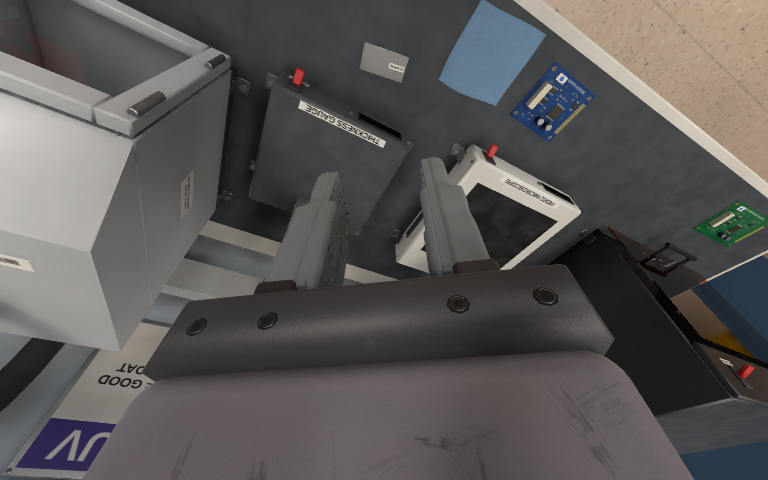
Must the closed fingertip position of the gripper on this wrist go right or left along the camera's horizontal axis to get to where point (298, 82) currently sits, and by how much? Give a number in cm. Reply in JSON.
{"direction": "left", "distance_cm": 13.4}

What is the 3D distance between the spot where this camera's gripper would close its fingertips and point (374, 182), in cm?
41.0

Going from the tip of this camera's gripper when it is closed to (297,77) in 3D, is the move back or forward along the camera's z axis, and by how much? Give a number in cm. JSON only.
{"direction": "forward", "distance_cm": 29.9}

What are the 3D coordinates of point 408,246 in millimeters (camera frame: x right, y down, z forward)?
(58, 15, 680)

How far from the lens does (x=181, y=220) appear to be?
47.5 centimetres

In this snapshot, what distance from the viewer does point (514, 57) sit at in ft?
1.546

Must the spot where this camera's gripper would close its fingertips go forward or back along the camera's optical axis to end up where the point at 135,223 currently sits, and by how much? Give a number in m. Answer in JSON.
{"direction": "forward", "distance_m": 0.184}

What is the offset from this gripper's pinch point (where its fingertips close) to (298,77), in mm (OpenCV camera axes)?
(-134, -228, 299)

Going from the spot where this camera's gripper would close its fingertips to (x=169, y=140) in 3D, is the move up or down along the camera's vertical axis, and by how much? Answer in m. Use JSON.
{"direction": "up", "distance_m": 0.093}

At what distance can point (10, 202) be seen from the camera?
9.97 inches

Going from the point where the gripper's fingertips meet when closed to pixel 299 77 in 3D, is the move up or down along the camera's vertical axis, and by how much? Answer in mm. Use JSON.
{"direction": "up", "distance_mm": 229}

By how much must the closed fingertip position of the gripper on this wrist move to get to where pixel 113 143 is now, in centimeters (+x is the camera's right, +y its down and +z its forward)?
(-25.8, -6.6, 12.3)

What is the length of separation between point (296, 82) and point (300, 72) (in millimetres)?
16

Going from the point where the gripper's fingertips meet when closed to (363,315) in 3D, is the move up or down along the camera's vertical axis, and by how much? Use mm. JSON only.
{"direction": "down", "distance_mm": 43}

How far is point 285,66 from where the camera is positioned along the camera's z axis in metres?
0.480

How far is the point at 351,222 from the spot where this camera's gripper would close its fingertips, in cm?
47.7

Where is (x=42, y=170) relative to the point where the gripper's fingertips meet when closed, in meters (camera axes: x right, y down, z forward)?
(-0.308, -0.036, 0.108)

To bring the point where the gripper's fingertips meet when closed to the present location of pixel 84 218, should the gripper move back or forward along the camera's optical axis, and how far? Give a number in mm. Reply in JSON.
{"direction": "forward", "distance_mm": 119}
